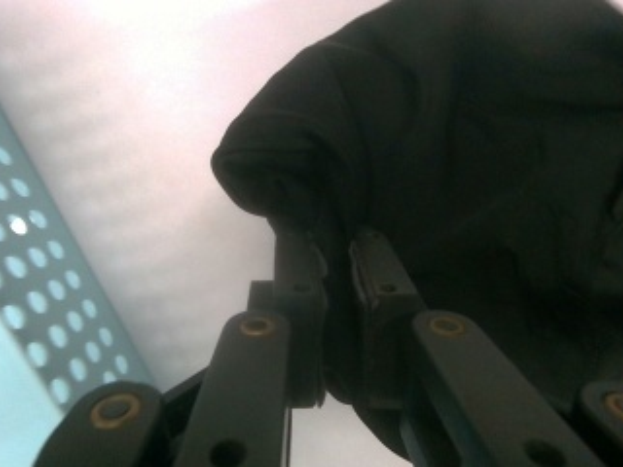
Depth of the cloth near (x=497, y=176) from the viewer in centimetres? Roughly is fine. 19 centimeters
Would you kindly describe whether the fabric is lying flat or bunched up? The fabric is bunched up and draped in loose folds.
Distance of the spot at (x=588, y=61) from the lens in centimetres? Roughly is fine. 19 centimeters
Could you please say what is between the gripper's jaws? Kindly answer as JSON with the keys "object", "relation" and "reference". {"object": "fabric", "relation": "between", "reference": "gripper jaws"}
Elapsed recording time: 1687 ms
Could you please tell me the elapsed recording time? The elapsed recording time is 1687 ms.
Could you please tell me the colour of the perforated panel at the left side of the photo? Light blue
